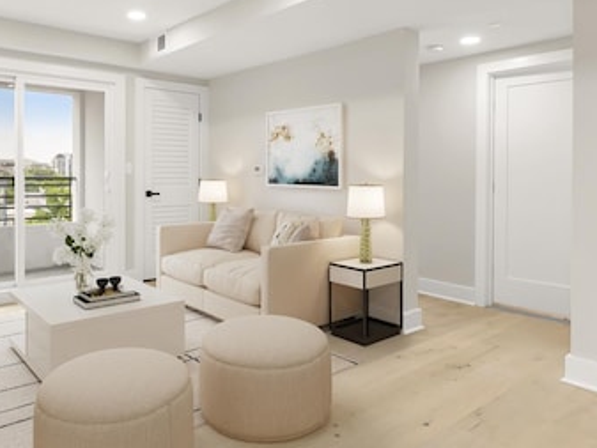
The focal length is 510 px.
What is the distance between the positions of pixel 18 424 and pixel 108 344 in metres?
0.62

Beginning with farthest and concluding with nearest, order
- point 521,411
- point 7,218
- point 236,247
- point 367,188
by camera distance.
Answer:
point 7,218
point 236,247
point 367,188
point 521,411

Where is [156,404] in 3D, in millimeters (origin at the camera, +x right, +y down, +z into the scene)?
(-525, 652, 1881)

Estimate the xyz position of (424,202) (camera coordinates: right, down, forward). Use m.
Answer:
(1.25, -0.24, 5.32)

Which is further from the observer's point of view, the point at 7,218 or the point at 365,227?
the point at 7,218

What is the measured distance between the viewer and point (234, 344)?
8.12 ft

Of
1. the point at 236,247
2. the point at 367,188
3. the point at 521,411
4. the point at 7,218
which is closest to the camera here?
the point at 521,411

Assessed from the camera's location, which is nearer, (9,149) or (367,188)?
(367,188)

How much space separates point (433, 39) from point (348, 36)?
2.37 ft

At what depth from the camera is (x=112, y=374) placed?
2.02 m

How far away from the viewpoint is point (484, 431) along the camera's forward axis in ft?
8.54

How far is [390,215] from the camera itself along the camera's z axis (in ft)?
13.2

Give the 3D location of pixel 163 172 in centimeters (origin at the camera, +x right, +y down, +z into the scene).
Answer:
(-151, -58, 548)

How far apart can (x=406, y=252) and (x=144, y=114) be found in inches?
122

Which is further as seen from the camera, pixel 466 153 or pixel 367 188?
pixel 466 153

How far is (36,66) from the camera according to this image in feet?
14.5

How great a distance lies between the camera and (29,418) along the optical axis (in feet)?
8.15

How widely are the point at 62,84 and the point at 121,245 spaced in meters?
1.74

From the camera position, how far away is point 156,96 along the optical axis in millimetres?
5351

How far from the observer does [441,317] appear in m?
4.53

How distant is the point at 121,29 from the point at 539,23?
11.5 ft

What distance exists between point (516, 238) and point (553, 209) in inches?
15.9

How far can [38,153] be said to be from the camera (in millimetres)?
5439
